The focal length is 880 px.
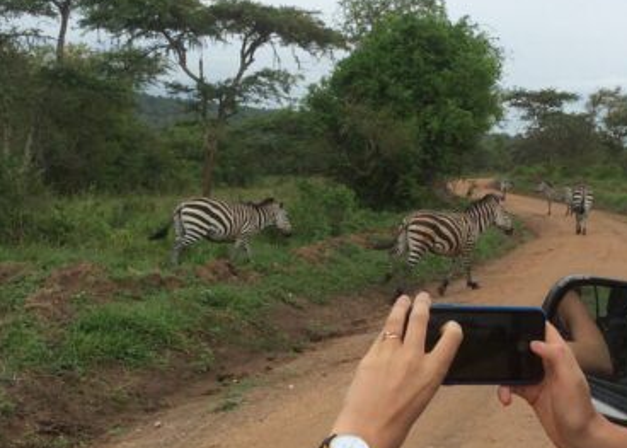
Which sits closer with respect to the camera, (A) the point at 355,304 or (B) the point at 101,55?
(A) the point at 355,304

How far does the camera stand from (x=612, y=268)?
41.9ft

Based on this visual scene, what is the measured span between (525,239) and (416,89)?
5.22m

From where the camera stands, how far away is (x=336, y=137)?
70.8 feet

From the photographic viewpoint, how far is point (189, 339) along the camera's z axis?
8.13 meters

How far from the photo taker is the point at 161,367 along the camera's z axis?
7.42m

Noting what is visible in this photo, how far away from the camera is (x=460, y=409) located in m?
5.76

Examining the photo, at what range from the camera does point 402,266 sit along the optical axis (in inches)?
502

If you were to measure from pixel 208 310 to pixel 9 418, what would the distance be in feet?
9.53

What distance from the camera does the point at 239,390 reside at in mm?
6899

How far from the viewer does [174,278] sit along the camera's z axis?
1020 centimetres

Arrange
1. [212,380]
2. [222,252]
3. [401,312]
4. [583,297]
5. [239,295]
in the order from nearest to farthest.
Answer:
[401,312] < [583,297] < [212,380] < [239,295] < [222,252]

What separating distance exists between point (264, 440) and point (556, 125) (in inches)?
1622

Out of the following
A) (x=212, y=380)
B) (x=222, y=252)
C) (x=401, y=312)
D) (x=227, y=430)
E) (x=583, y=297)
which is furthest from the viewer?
(x=222, y=252)

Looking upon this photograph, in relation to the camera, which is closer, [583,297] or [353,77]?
[583,297]

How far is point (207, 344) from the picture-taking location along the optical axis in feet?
26.8

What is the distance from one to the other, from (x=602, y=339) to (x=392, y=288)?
9.85 m

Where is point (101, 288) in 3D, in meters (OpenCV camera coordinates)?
(-2.21, 0.68, 9.24)

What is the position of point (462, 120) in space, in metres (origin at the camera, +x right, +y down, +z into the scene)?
(3.69, -2.56, 21.69)

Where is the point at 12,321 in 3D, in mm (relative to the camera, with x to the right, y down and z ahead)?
(-2675, 870, 7906)

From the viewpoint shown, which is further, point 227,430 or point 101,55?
point 101,55

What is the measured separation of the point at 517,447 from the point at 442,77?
715 inches

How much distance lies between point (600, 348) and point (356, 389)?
1170mm
